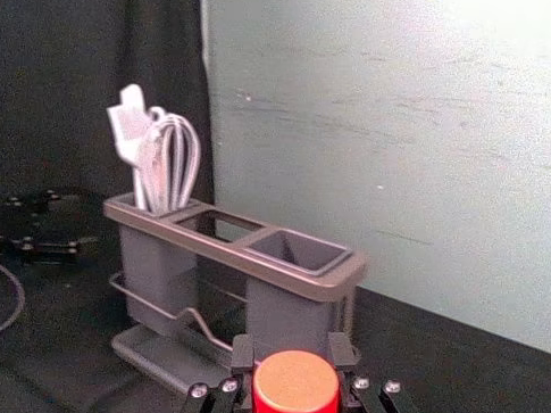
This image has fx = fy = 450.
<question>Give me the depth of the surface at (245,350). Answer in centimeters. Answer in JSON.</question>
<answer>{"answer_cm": 15.2}</answer>
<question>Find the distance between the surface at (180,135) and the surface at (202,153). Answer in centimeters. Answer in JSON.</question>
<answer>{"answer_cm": 66.5}</answer>
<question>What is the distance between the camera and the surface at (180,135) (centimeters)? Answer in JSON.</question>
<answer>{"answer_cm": 37.7}</answer>
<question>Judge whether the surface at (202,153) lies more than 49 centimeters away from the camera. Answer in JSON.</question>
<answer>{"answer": true}</answer>
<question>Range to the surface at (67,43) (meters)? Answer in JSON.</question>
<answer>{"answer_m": 0.830}</answer>
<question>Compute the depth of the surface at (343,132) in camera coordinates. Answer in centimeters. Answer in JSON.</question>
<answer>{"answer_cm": 85.8}</answer>
